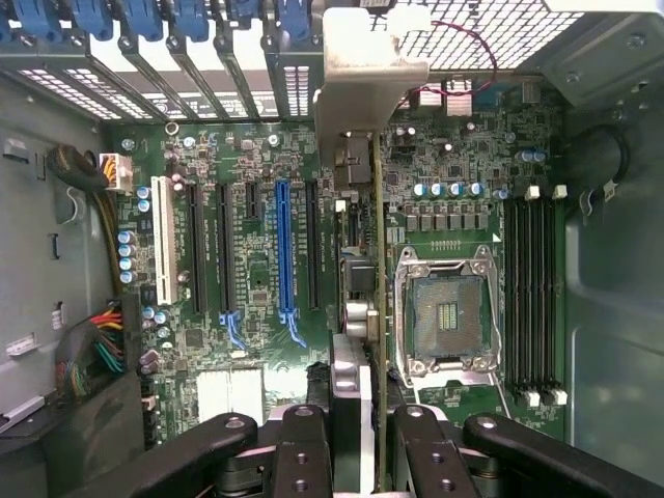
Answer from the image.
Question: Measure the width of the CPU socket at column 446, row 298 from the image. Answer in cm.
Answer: 7cm.

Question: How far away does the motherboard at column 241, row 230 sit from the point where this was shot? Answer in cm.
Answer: 29cm.

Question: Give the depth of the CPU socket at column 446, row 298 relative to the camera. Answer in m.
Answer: 0.30m.

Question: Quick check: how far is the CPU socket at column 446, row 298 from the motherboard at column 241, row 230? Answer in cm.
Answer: 15cm.

